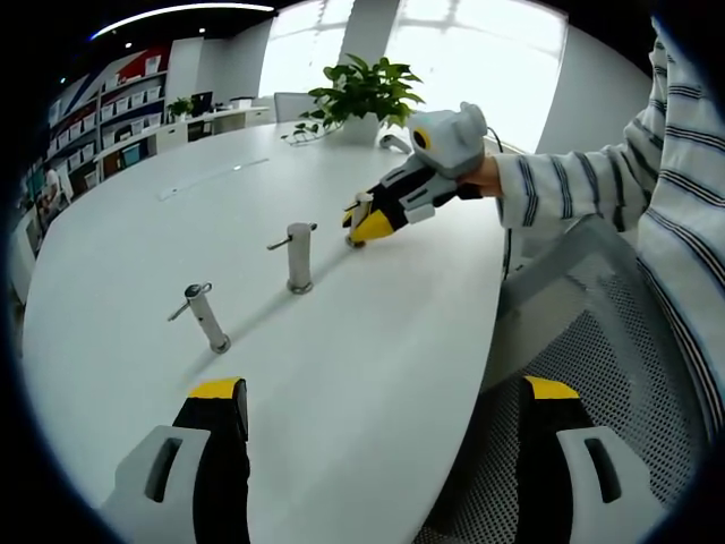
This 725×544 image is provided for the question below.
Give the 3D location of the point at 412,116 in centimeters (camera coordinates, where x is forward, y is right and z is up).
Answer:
(21.2, 3.7, 17.2)

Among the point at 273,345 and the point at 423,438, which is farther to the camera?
the point at 273,345

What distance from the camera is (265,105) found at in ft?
9.335

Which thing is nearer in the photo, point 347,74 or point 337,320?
point 337,320

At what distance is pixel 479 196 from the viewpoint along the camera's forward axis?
27.1 centimetres

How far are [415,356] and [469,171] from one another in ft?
0.654

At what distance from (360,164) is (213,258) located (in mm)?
453

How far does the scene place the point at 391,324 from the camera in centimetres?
21.4

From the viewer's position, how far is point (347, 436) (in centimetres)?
13.4

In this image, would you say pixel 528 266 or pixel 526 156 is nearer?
pixel 526 156

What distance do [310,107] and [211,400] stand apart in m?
1.594

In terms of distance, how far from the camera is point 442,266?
296mm

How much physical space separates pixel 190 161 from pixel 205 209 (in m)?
0.383

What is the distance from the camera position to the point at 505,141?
1.752 meters

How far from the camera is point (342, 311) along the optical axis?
0.214 metres

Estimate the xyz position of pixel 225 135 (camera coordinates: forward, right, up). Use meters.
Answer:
(0.748, -0.661, 0.617)

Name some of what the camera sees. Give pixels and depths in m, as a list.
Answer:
- potted plant [363, 85]: 0.628 m

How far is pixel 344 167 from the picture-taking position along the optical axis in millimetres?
527
